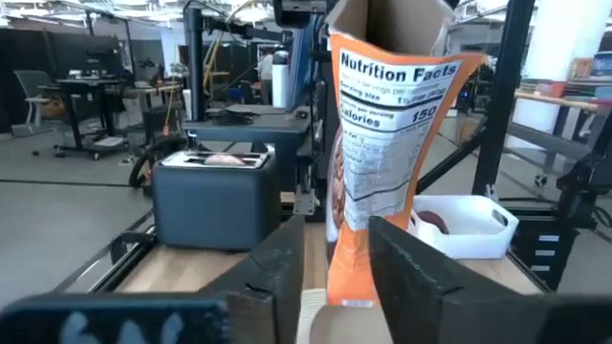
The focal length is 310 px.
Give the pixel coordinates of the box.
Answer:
(383,143)

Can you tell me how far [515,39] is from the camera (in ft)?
1.99

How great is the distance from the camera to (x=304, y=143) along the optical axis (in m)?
1.14

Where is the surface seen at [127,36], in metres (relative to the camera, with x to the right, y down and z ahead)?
(-2.687, -2.052, 4.546)

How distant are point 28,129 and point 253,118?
17.732 feet

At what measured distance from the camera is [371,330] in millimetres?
440

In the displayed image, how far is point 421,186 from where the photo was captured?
73.0cm

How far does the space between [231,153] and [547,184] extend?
3557 millimetres

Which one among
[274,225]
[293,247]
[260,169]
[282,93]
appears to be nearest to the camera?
[293,247]

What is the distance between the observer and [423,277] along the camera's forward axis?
6.5cm

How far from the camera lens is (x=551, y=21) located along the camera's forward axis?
2.90m

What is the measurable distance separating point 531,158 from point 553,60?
112.5 centimetres

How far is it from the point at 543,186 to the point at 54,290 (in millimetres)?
4040

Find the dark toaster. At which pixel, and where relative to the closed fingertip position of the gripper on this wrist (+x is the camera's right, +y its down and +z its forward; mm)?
(215, 195), offset (-181, 18, 458)

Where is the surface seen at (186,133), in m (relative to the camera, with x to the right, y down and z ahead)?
(-0.464, -0.159, 1.175)

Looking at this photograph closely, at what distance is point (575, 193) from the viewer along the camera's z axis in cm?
72.2

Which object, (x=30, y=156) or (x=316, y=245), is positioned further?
(x=30, y=156)

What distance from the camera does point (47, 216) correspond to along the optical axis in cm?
258.3

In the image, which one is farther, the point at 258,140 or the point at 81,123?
the point at 81,123
